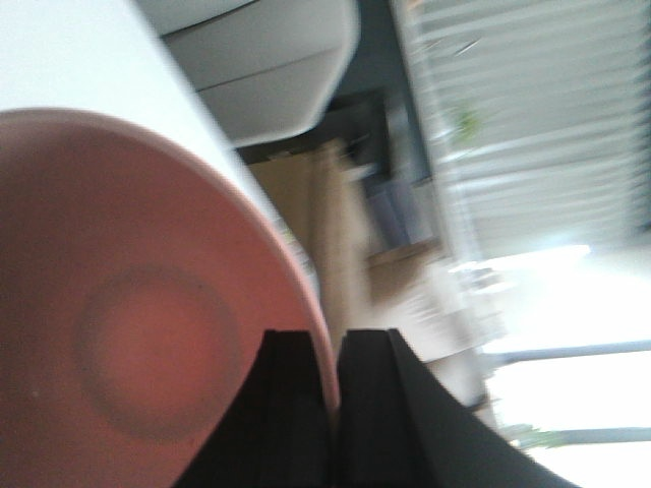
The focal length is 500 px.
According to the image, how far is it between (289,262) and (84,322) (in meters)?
0.088

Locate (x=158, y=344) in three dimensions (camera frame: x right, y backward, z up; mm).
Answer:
(-50, -153, -34)

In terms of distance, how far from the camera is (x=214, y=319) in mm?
151

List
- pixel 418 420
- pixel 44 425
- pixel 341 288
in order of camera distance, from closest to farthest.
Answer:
pixel 418 420 < pixel 44 425 < pixel 341 288

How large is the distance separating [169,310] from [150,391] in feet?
0.083

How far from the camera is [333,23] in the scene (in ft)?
3.353

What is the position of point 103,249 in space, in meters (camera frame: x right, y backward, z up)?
(-0.064, -0.147, -0.005)

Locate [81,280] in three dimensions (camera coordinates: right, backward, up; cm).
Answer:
(-7.2, -15.0, -1.4)

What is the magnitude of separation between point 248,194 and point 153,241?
0.574 m

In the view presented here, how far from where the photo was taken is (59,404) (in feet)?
0.489

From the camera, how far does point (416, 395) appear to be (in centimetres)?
8.3

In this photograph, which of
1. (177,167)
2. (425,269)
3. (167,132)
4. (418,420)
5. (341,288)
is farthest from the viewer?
(425,269)

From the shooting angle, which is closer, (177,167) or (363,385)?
(363,385)

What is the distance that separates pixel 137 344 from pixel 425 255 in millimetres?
1522

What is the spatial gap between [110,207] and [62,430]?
0.221 feet

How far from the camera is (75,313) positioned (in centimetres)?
15.2

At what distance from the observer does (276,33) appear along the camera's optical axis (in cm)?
101.1

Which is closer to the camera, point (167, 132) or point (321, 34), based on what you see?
point (167, 132)

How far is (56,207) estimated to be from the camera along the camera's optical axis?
0.134 m

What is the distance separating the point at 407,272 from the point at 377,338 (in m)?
1.541

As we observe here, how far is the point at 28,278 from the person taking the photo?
144 mm

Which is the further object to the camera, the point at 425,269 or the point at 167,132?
the point at 425,269

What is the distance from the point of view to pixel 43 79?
38.0cm
